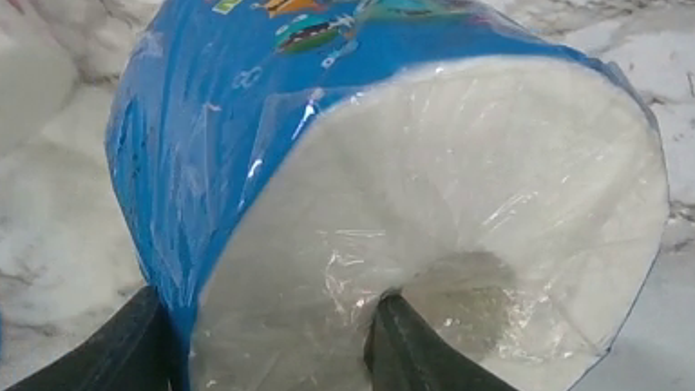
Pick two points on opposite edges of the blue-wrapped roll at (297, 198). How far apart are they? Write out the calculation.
True span ≈ 12.5 cm
Edge pixels: (116, 98), (592, 363)
Span in pixels = sqrt((592 - 116)^2 + (363 - 98)^2) = 545 px
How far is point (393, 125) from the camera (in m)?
0.109
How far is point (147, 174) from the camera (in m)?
0.145
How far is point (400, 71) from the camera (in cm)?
10.7
